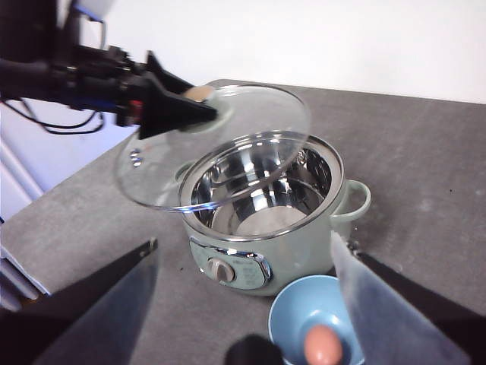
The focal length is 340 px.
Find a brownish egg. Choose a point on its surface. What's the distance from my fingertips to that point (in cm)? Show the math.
Where the fingertips would meet: at (248, 247), depth: about 13.4 cm
Brownish egg: at (324, 344), depth: about 38.3 cm
Ahead = object depth - fingertip depth = 38.3 - 13.4 = 24.9 cm
Right of the fingertips: about 8.4 cm
Down from the fingertips: about 15.6 cm
Total distance = sqrt(ahead^2 + right^2 + down^2) = sqrt(24.9^2 + 8.4^2 + 15.6^2) = 30.6 cm
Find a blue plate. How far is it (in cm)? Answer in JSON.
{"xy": [292, 323], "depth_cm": 42.7}
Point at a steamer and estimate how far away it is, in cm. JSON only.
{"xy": [300, 242], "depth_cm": 40.4}
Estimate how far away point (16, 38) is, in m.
0.292
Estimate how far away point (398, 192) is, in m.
0.579
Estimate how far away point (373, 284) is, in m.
0.100
